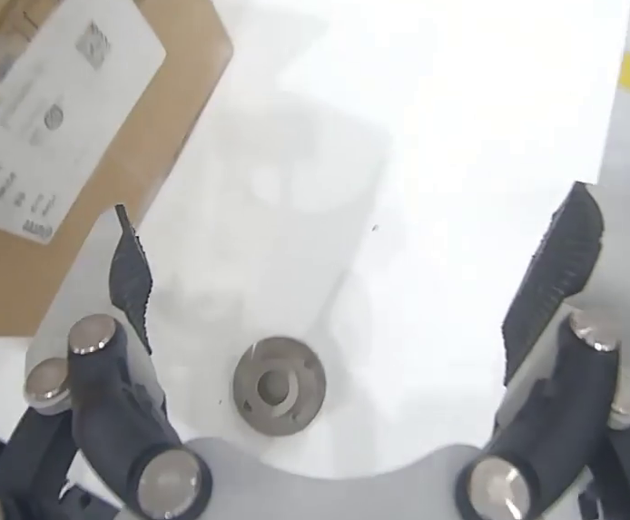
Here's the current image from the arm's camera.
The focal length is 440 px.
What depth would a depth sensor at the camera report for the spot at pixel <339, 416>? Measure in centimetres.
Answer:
In this image, the depth of the spot at pixel <339, 416> is roughly 27.5cm.
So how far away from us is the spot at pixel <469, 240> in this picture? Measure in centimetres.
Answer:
The camera sees the spot at pixel <469, 240> at a depth of 27.5cm.
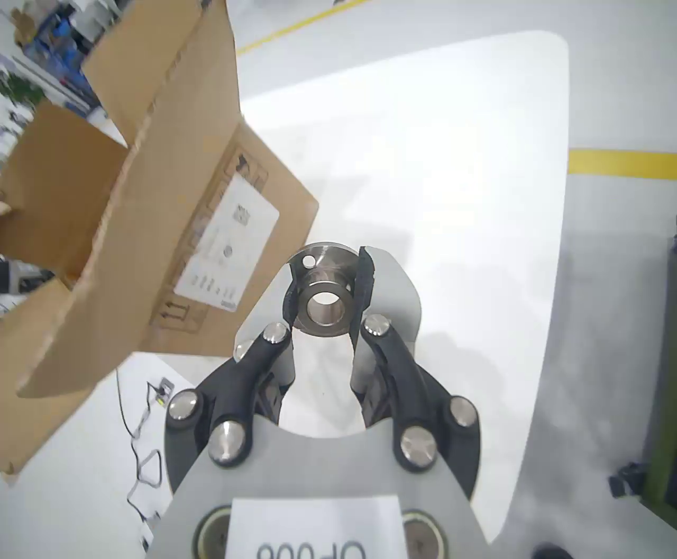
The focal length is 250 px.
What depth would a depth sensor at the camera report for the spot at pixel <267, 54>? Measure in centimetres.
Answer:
In this image, the depth of the spot at pixel <267, 54> is roughly 192.6cm.
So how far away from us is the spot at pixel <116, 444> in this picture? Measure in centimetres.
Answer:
The camera sees the spot at pixel <116, 444> at a depth of 44.3cm.
